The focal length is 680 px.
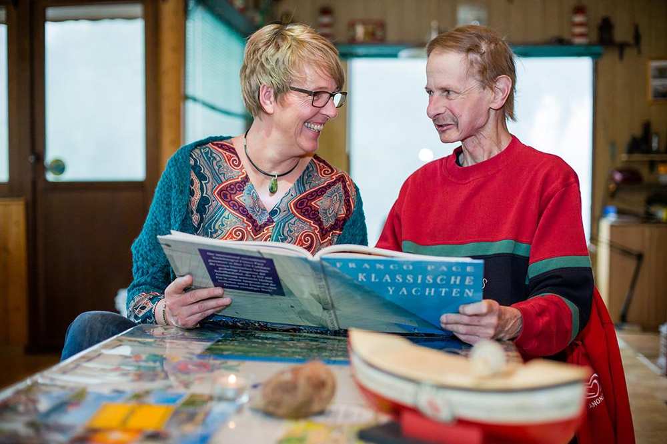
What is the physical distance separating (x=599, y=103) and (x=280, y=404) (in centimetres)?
626

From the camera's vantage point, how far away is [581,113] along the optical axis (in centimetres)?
643

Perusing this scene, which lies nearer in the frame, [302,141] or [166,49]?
[302,141]

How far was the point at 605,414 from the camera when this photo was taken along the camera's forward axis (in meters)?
1.33

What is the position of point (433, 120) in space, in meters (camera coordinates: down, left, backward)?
(-0.23, -0.22, -1.52)

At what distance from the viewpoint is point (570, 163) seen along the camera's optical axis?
249 inches

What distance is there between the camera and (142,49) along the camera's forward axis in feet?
13.7

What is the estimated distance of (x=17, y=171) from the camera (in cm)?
420

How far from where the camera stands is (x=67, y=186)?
13.8 feet

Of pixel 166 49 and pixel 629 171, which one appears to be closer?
pixel 166 49

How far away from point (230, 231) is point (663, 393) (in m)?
2.88

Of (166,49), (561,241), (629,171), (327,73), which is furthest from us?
(629,171)

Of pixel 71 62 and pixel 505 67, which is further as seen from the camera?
pixel 71 62

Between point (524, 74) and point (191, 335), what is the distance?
18.8ft

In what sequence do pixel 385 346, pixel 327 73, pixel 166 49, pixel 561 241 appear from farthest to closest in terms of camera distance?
1. pixel 166 49
2. pixel 327 73
3. pixel 561 241
4. pixel 385 346

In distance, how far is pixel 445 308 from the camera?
110 cm

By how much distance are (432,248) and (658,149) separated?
5372 mm

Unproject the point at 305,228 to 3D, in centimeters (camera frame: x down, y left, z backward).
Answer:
(2, 7, -163)

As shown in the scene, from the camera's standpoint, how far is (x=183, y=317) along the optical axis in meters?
1.27

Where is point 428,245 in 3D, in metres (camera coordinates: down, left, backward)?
(0.05, -0.21, -1.52)

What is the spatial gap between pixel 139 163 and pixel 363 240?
282 cm

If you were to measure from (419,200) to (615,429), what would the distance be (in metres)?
0.63

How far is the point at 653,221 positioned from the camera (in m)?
5.57
